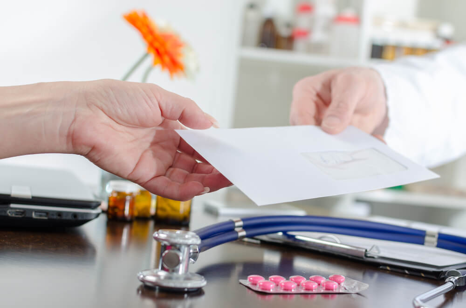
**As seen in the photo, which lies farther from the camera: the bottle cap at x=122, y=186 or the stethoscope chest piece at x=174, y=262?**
The bottle cap

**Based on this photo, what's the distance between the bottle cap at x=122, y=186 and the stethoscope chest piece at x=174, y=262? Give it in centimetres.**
23.6 centimetres

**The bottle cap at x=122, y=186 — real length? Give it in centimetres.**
3.1 centimetres

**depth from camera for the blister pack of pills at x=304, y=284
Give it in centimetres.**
51.4 centimetres

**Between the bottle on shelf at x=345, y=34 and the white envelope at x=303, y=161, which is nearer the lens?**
The white envelope

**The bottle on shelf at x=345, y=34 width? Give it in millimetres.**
64 millimetres

